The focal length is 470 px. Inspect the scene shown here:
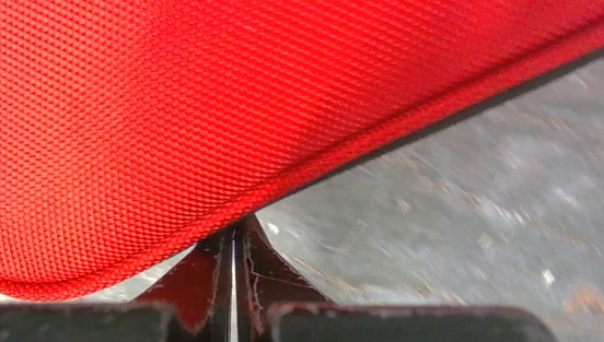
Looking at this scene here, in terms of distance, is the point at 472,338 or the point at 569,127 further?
the point at 569,127

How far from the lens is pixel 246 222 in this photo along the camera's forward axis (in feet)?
0.422

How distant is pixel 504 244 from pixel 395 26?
14.6 centimetres

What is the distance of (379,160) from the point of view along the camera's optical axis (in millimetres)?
210

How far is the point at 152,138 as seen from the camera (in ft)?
0.345

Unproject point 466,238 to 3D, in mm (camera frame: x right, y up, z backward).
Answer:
(71, -30, -220)

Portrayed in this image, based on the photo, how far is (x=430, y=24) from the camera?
0.360 ft

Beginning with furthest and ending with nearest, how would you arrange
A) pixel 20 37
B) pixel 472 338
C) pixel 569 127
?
pixel 569 127
pixel 20 37
pixel 472 338

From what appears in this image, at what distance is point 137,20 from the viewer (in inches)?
4.01

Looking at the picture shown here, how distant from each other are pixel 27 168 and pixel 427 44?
0.096m

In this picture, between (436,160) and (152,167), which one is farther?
(436,160)

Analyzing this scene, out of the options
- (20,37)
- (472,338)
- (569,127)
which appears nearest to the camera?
(472,338)

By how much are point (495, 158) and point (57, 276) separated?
6.91 inches

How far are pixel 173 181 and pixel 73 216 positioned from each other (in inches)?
0.99

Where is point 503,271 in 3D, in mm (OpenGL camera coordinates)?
(89, -45, -224)

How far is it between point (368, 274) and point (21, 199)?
0.159 m

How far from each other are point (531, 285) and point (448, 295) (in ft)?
0.118

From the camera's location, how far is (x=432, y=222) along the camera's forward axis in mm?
217

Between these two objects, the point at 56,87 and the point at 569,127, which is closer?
the point at 56,87

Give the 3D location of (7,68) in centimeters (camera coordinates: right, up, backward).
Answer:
(-6.7, 2.4, -10.0)

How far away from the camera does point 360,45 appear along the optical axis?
0.108 meters

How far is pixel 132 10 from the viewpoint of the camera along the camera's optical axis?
101mm

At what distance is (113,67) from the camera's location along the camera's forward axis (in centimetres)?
10.2
